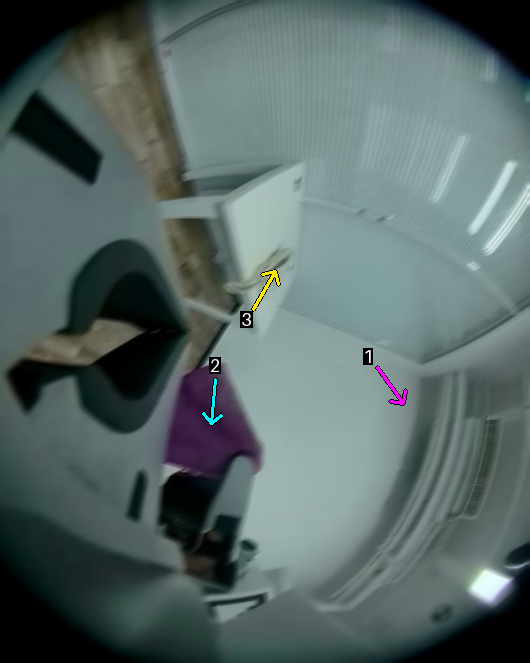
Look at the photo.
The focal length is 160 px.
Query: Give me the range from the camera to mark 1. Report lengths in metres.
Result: 1.26
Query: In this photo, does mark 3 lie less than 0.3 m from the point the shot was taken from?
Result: No.
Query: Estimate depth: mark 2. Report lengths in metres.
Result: 0.16
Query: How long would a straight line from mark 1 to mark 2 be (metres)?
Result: 1.98
